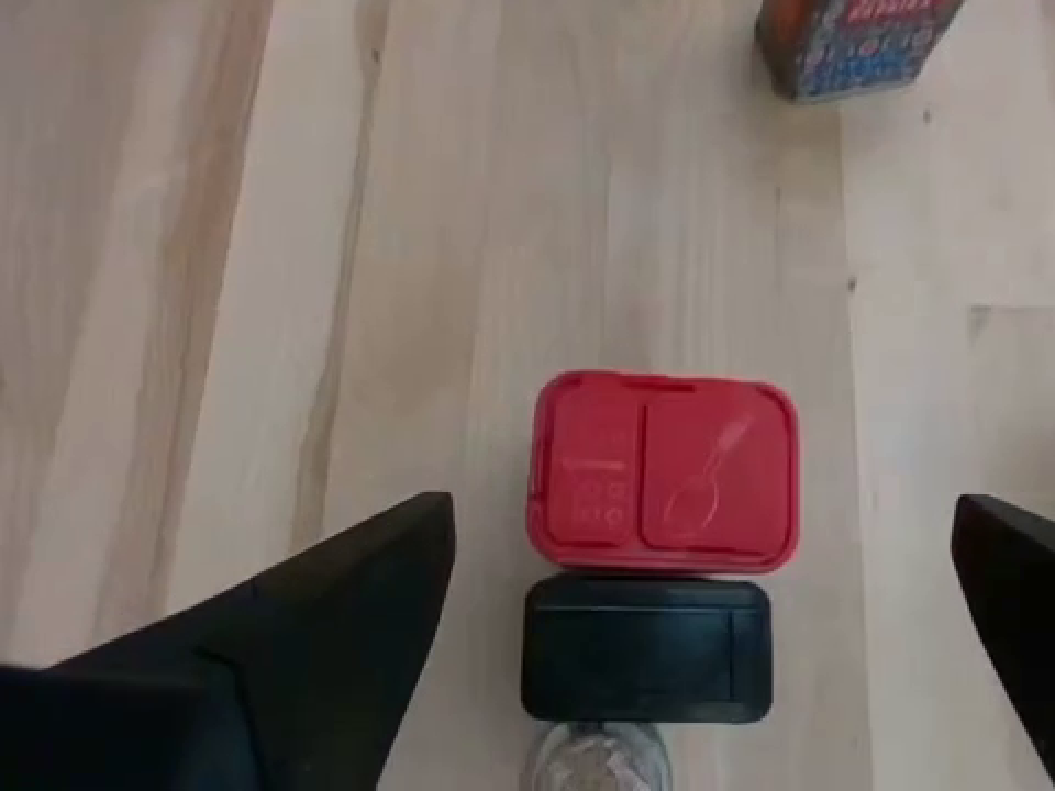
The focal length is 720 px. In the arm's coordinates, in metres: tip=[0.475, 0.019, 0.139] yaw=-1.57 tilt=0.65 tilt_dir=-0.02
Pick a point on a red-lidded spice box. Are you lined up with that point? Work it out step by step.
Red-lidded spice box: pixel (660, 466)
Going straight down, the gripper lands at: (679, 550)
Gap right in the picture ≈ -0.004 m
Gap up in the picture ≈ 0.019 m
Picture right, in the arm's axes = (cos(yaw), sin(yaw)) = (cos(-1.57), sin(-1.57)) = (0.001, -1.000)
Picture up, in the arm's axes = (-sin(yaw), cos(yaw)) = (1.000, 0.001)
Move = gap right × picture right + gap up × picture up = -0.004 × (0.001, -1.000) + 0.019 × (1.000, 0.001) = (0.019, 0.004) m
New position = tip + move = (0.475, 0.019) + (0.019, 0.004) = (0.494, 0.023) m
Distance to move = √(0.019² + 0.004²) = 0.019 m
Lined up (within 0.02 m)? 0.019 < 0.02, so yes
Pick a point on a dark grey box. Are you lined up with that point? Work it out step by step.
Dark grey box: pixel (649, 647)
Going straight down, the gripper lands at: (679, 550)
Gap right in the picture ≈ -0.007 m
Gap up in the picture ≈ -0.022 m
Picture right, in the arm's axes = (cos(yaw), sin(yaw)) = (cos(-1.57), sin(-1.57)) = (0.001, -1.000)
Picture up, in the arm's axes = (-sin(yaw), cos(yaw)) = (1.000, 0.001)
Move = gap right × picture right + gap up × picture up = -0.007 × (0.001, -1.000) + (-0.022) × (1.000, 0.001) = (-0.022, 0.007) m
New position = tip + move = (0.475, 0.019) + (-0.022, 0.007) = (0.453, 0.026) m
Distance to move = √((-0.022)² + 0.007²) = 0.023 m
Lined up (within 0.02 m)? 0.023 ≥ 0.02, so no
